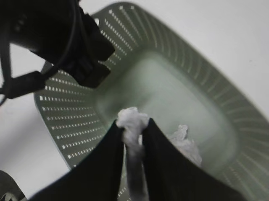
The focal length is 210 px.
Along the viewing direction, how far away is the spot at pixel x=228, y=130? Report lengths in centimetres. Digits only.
24.7

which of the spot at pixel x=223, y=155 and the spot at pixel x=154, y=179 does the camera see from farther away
spot at pixel x=223, y=155

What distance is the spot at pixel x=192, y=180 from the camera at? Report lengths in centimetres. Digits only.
6.4

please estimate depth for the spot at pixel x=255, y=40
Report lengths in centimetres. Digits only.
24.1

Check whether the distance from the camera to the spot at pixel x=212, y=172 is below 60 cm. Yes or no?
Yes.

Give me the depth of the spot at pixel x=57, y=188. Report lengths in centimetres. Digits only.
6.0

